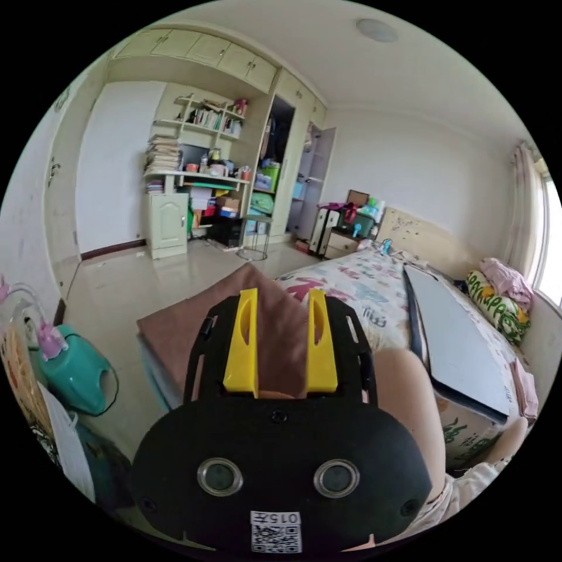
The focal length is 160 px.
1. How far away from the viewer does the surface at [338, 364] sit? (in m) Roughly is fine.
roughly 0.07 m
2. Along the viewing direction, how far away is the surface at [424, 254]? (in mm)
roughly 2018 mm
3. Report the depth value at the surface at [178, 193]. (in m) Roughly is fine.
roughly 1.51 m
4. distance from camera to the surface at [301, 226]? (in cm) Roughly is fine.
roughly 334 cm
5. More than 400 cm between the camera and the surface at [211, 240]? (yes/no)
no
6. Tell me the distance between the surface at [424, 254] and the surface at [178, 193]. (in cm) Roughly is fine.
roughly 357 cm
